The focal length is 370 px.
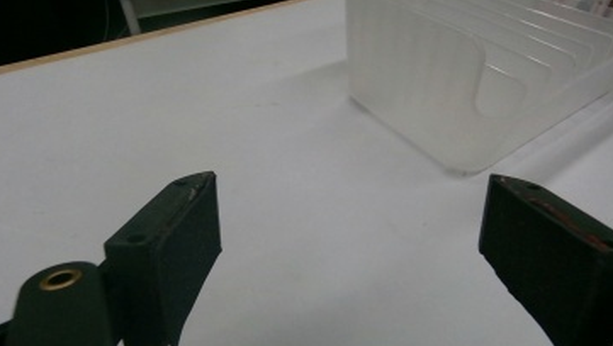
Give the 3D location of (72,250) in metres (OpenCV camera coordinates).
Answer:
(-0.128, 0.042, 0.203)

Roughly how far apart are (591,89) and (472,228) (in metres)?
0.16

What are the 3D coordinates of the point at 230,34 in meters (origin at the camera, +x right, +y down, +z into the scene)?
(-0.082, -0.150, 0.400)

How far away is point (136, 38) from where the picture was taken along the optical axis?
15.59 inches

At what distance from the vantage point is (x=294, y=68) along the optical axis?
0.34m

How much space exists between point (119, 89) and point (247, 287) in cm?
23.1

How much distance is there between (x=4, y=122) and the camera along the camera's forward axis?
0.29m

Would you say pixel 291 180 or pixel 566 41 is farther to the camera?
pixel 566 41

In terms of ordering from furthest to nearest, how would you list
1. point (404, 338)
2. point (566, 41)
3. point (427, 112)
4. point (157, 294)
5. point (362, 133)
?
point (566, 41) > point (362, 133) > point (427, 112) > point (404, 338) > point (157, 294)

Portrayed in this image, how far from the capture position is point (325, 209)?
8.71 inches

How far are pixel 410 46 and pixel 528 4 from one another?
22.1 cm

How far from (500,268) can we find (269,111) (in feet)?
0.76

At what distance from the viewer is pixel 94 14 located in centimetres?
158.5

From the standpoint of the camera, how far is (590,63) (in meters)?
0.27

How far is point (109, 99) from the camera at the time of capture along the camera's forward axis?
31.1 cm

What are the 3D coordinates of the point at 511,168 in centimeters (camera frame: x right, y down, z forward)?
(13.8, -0.3, 24.4)

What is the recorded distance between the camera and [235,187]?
0.23m

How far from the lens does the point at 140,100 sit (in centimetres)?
30.8

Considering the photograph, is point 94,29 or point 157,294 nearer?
point 157,294

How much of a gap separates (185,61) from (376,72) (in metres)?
0.20

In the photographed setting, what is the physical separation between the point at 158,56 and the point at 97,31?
157.0cm

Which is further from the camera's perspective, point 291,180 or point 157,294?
point 291,180

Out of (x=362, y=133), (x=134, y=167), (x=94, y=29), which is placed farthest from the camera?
(x=94, y=29)
